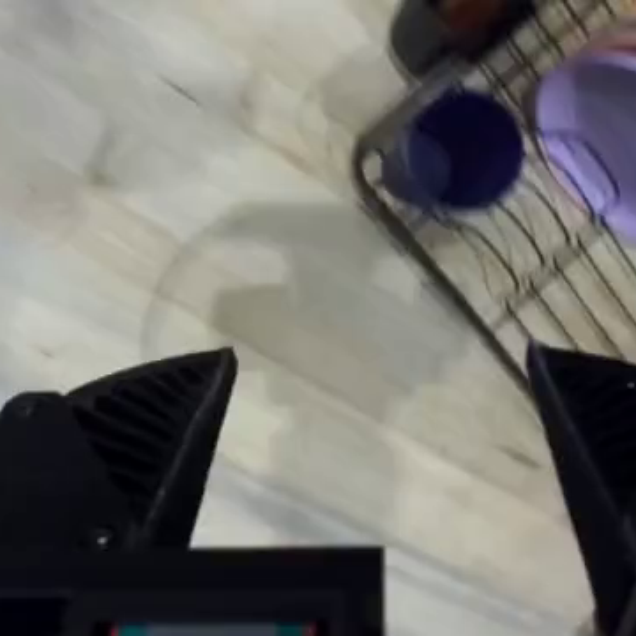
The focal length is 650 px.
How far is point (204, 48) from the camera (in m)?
0.46
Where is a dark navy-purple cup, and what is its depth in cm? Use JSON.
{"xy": [454, 158], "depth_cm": 47.9}
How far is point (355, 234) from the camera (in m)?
0.50
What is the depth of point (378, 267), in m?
0.51
